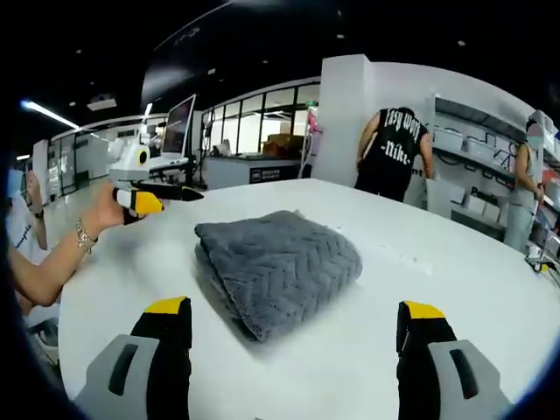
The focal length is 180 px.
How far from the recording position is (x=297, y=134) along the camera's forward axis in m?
3.68

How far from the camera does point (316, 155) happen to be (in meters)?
2.70

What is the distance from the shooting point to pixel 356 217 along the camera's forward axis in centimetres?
54.6

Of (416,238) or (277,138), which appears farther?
(277,138)

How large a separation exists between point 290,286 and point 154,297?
18.1 centimetres

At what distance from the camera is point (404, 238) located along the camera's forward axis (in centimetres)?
43.2

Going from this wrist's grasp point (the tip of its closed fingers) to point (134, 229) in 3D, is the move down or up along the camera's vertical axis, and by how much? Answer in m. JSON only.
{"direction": "up", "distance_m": 0.029}

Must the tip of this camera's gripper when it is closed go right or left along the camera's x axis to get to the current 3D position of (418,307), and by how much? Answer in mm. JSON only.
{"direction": "right", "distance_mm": 62}

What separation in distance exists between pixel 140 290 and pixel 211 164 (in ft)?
9.25

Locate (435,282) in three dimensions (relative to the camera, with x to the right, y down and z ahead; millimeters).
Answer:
(272, 119, 255)

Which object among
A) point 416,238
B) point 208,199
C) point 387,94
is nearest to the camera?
point 416,238

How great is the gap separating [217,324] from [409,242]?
1.504 ft

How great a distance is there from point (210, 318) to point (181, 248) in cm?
17.5

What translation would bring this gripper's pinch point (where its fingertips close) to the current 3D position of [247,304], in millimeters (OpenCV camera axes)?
(-50, 22, 25)

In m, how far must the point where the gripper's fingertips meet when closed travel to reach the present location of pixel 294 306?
0.05

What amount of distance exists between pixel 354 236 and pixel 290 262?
0.27 meters

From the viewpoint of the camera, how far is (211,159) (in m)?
2.61

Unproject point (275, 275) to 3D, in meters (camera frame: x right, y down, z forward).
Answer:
(-0.015, 0.058, 0.185)

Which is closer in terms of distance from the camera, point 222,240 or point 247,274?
point 247,274

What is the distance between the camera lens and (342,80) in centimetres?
211.0

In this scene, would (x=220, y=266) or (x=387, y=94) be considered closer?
(x=220, y=266)

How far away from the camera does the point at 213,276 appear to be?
0.19 m

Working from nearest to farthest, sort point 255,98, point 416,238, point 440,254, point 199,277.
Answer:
point 199,277
point 440,254
point 416,238
point 255,98

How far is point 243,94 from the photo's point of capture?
13.520ft

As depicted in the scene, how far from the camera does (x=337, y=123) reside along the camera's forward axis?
241.3 cm

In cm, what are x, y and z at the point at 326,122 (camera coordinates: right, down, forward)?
(55.1, -145.2, 248.5)

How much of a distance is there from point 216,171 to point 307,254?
2730 mm
